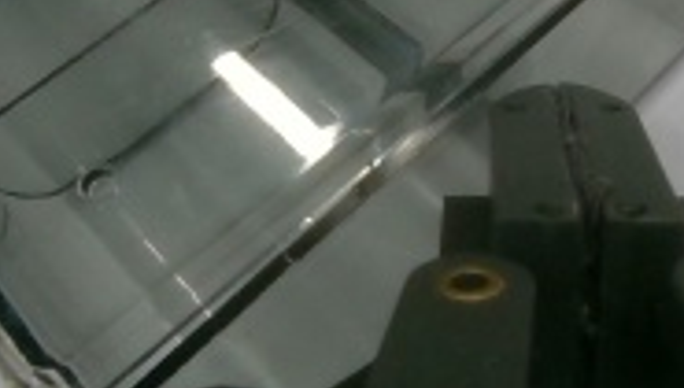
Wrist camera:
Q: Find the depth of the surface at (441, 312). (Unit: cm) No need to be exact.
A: Approximately 7 cm
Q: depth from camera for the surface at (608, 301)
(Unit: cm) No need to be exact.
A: Approximately 7 cm
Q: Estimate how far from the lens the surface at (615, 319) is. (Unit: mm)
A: Approximately 72 mm
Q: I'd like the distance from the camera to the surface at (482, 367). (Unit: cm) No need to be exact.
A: Approximately 6 cm
